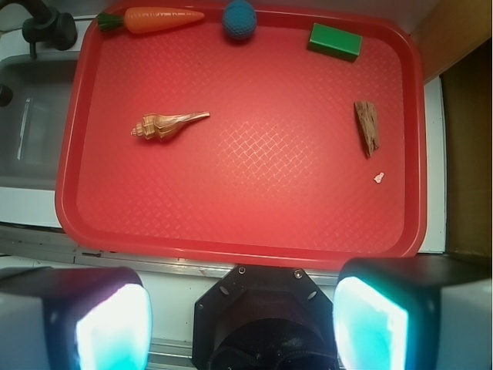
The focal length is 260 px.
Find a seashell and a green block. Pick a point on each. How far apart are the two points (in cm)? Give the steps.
Seashell: at (166, 126), depth ≈ 27.9 cm
Green block: at (336, 41), depth ≈ 29.1 cm
Offset in the image plane ≈ 22.4 cm
Depth offset = 29.1 - 27.9 = 1.2 cm
Distance = sqrt(offset in the image plane^2 + depth offset^2) = sqrt(22.4^2 + 1.2^2) = 22.4 cm
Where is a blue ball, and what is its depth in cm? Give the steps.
Position in the image: (240, 19)
Edge pixels: (222, 20), (256, 20)
Apparent size = 256 - 222 = 34 px
Real size ≈ 4.0 cm
Depth = focal length * real size / apparent size = 260 * 4.0 / 34 = 30.6 cm
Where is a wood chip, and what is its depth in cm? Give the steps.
Position in the image: (367, 127)
Edge pixels: (363, 101), (373, 151)
Apparent size = sqrt((373 - 363)^2 + (151 - 101)^2) = 51 px
Real size ≈ 5.8 cm
Depth = focal length * real size / apparent size = 260 * 5.8 / 51 = 29.6 cm
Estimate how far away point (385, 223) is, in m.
0.280
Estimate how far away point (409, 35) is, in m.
0.297
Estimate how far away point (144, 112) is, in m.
0.302
